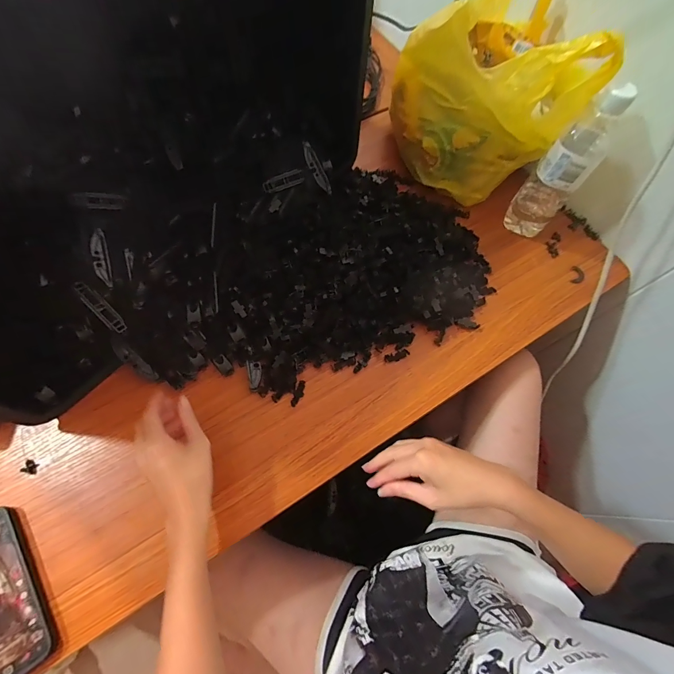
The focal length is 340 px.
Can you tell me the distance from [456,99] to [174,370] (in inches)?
20.41

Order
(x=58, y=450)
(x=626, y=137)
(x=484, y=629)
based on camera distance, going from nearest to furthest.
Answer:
(x=484, y=629), (x=58, y=450), (x=626, y=137)

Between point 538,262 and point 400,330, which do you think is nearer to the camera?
point 400,330

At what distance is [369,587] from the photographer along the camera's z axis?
0.444 metres

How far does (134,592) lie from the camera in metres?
0.365

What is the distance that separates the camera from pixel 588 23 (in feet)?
1.551

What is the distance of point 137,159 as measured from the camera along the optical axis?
1.694ft

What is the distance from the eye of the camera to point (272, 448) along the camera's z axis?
0.426m

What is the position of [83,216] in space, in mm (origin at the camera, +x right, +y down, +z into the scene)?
(-348, -166, 473)

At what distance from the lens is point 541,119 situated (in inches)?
19.56

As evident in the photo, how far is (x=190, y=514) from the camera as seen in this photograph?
1.079ft

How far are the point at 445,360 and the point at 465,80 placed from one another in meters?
0.356

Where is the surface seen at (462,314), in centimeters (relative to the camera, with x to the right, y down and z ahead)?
(18.1, -3.3, 49.8)

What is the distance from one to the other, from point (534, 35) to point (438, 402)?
54.9 cm

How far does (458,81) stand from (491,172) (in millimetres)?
149

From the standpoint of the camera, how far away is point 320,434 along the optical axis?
43.2cm

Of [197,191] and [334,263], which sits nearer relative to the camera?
[334,263]

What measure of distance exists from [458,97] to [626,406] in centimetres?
62.6

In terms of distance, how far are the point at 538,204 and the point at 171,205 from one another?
1.857 ft

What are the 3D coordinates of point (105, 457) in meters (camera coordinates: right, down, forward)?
(-0.279, 0.146, 0.416)

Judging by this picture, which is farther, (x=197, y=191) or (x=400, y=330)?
(x=197, y=191)

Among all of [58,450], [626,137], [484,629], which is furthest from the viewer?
[626,137]

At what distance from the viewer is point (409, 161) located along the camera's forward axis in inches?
22.85
